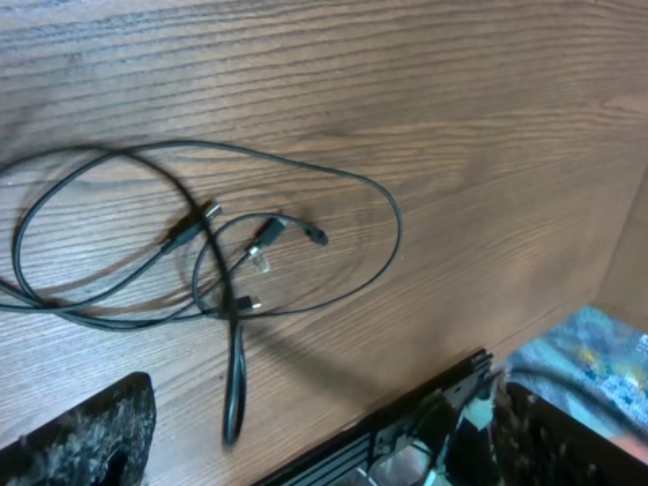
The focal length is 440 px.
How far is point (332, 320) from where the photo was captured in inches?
17.37

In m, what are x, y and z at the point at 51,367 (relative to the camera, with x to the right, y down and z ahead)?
(-0.181, 0.083, 0.291)

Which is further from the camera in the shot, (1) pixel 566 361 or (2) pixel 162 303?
(1) pixel 566 361

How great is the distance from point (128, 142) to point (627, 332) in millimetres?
1034

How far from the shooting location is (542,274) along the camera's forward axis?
2.316 ft

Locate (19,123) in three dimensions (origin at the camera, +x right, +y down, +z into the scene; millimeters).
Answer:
(-159, -62, 229)

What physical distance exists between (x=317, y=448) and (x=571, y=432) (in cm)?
50.0

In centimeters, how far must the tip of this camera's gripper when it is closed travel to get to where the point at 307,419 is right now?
42.4

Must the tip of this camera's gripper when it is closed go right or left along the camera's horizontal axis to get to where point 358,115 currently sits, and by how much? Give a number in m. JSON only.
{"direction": "right", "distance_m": 0.028}

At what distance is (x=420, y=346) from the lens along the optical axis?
22.31 inches

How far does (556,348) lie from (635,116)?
598mm

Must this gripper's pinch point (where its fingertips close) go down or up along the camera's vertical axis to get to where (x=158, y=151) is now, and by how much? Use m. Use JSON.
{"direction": "up", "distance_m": 0.091}

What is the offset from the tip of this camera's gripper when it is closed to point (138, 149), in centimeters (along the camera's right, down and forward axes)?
(-11.2, -9.1, 17.0)

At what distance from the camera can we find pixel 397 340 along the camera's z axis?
0.529 metres

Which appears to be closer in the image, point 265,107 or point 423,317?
point 265,107

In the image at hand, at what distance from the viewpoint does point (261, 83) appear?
29.7cm

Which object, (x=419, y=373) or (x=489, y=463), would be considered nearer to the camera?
(x=489, y=463)

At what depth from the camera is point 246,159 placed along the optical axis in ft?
1.028

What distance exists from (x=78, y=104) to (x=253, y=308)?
20.2 centimetres

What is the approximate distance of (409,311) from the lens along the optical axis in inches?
20.35

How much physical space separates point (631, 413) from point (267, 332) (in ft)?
3.095

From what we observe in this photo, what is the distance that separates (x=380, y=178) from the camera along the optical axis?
400 mm

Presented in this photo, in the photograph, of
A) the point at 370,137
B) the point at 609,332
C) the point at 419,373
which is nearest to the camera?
the point at 370,137

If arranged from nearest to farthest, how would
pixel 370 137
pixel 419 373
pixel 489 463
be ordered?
pixel 370 137, pixel 489 463, pixel 419 373

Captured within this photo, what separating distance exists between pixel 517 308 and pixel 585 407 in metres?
0.517

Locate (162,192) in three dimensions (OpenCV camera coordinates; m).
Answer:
(-0.105, -0.033, 0.288)

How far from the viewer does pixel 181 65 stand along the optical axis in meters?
0.263
